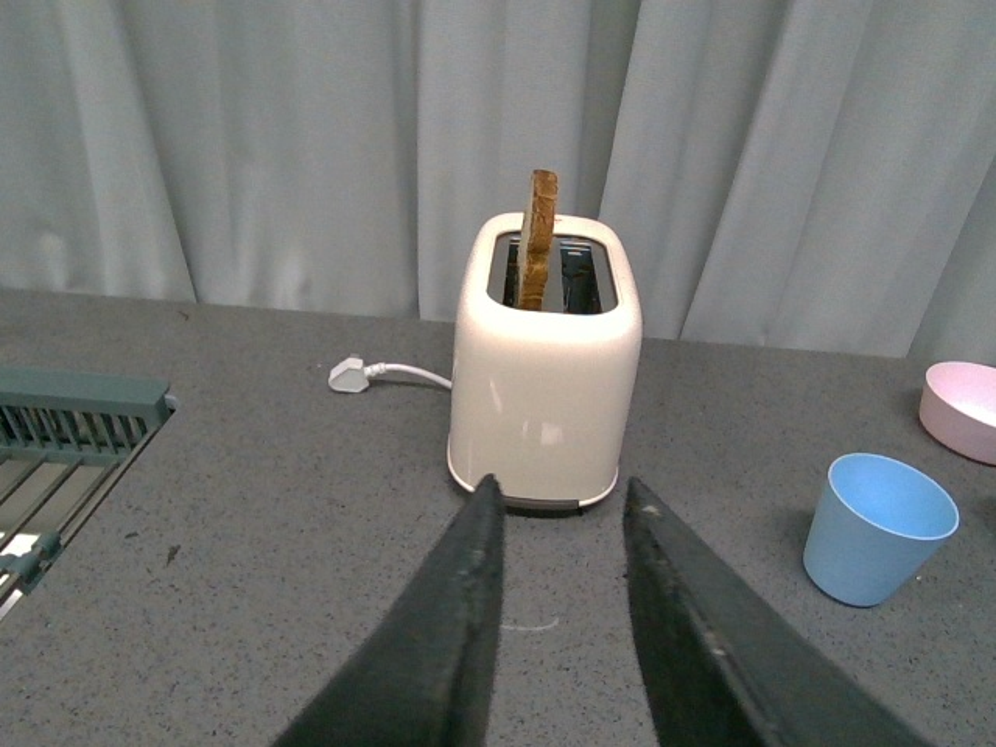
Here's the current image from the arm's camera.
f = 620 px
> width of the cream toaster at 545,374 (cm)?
Just about 12.2 cm.
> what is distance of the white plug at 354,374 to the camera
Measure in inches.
Estimated at 23.3 in.
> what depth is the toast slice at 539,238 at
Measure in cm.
I'd say 39.2 cm.
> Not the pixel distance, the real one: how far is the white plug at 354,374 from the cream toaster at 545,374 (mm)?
Around 252 mm.
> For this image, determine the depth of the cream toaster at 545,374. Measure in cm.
I'd say 40.5 cm.
